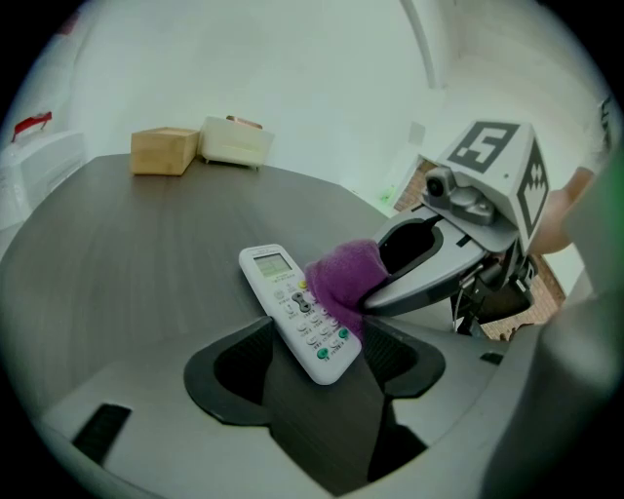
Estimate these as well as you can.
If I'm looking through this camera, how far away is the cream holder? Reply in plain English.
33.0cm from the camera.
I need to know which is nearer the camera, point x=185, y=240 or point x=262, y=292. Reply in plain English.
I'd say point x=262, y=292.
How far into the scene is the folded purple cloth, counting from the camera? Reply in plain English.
Estimated at 10.9cm.
